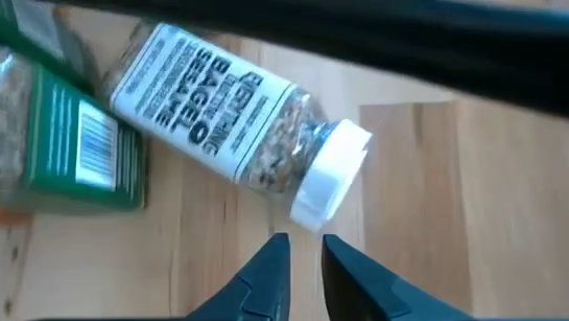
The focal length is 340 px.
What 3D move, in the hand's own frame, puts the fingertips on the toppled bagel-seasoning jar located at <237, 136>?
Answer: left by 2.4 centimetres, up by 2.9 centimetres and forward by 3.4 centimetres
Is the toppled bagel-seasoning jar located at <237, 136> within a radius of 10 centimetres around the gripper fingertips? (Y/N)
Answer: Y
